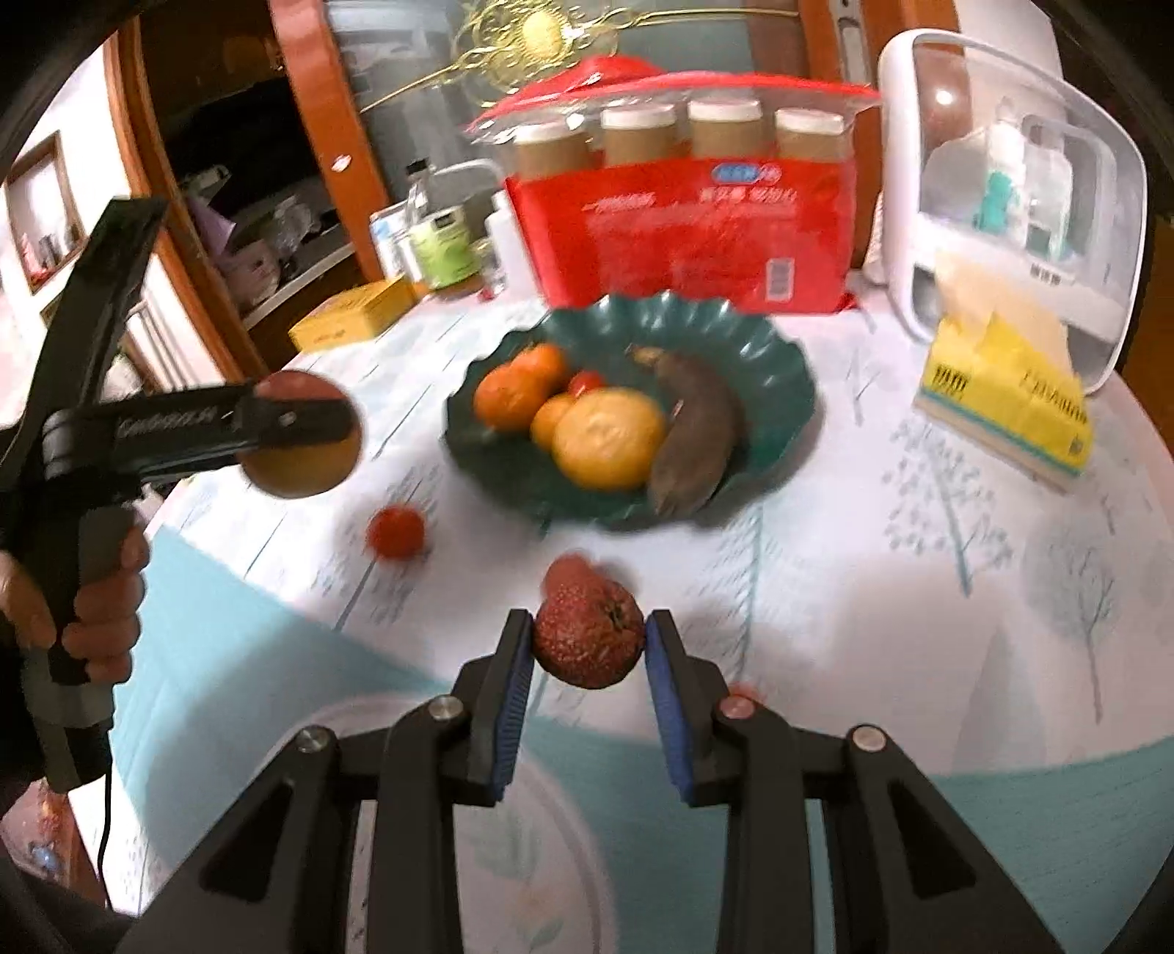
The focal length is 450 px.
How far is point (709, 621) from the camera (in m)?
0.188
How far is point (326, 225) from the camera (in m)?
1.328
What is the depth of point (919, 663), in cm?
14.8
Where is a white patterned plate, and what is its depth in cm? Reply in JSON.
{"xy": [558, 845], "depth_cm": 13.6}
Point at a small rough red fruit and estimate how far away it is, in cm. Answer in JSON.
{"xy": [588, 631], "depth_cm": 10.9}
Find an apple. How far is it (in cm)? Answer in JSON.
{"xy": [306, 455], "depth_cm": 16.7}
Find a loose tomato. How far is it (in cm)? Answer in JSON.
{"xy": [395, 531], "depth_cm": 23.1}
